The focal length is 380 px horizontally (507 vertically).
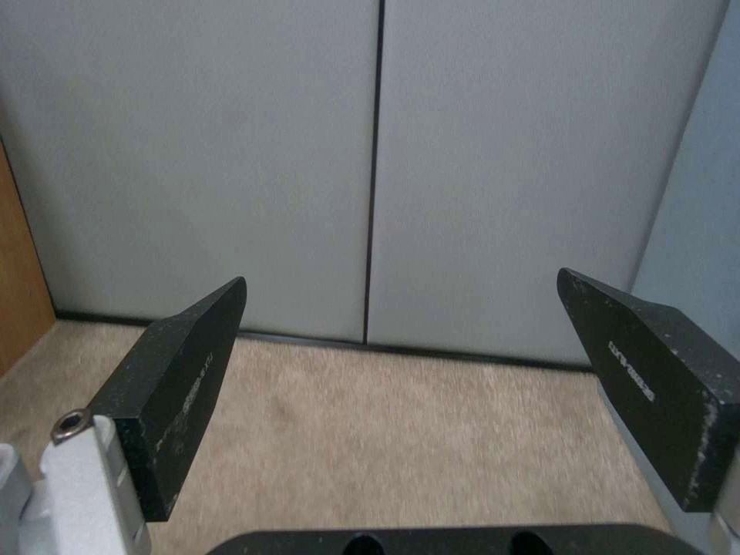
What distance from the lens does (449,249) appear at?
53.4cm

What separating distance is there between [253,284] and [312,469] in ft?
0.76

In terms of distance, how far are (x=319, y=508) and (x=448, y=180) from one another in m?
0.35

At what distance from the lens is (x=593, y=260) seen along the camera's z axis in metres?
0.53

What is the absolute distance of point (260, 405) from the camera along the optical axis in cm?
55.9

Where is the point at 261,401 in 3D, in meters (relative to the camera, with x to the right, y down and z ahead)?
(-0.167, 0.142, 0.564)

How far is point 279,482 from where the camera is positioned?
0.48 metres

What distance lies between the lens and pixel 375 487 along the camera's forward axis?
1.615 ft

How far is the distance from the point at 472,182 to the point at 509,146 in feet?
0.18

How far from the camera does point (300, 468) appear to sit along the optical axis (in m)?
0.50

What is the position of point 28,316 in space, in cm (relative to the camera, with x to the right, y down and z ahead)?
(-53.9, 4.7, 58.1)

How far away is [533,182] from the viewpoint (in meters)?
0.49

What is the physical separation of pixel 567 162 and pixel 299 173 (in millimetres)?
347

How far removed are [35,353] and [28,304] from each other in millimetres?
59

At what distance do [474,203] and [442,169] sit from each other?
57mm

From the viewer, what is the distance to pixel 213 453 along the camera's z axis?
1.622ft

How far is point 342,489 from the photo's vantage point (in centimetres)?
48.4

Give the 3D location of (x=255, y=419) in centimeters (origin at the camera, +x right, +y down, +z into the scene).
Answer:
(-16.9, 15.5, 54.0)
